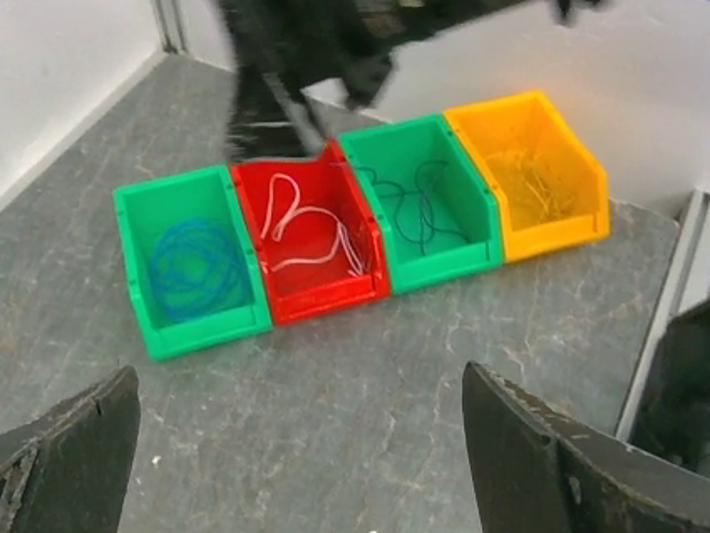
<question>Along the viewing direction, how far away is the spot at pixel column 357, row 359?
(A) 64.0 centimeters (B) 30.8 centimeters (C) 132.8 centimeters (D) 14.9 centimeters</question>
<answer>A</answer>
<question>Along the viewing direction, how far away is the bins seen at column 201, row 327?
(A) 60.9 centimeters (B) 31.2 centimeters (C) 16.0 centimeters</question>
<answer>A</answer>
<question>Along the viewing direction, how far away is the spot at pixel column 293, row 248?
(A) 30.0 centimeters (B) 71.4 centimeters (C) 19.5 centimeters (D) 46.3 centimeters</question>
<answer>B</answer>
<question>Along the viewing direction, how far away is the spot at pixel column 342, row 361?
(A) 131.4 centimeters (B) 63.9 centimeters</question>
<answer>B</answer>
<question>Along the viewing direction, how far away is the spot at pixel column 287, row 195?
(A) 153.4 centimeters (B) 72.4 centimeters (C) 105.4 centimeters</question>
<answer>B</answer>
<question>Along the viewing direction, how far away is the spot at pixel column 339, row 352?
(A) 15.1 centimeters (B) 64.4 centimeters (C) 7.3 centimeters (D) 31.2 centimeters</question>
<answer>B</answer>
